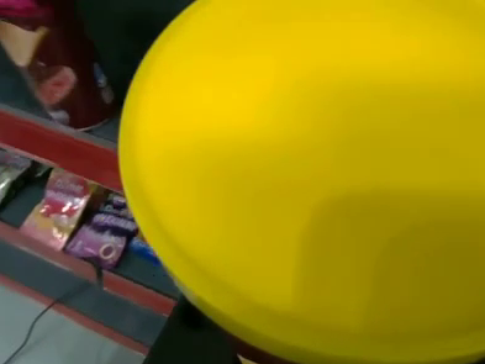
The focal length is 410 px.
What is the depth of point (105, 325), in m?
1.116
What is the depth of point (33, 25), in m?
0.294
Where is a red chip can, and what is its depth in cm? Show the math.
Location: (37, 26)
Opposite edges: (22, 71), (84, 36)
Size in the image = √((84 − 22)² + (71 − 36)²) = 71 px
Actual size ≈ 5.6 cm
Distance from the camera = focal length × actual size / size in the image = 410 × 5.6 / 71 = 32.3 cm
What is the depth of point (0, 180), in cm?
87.7
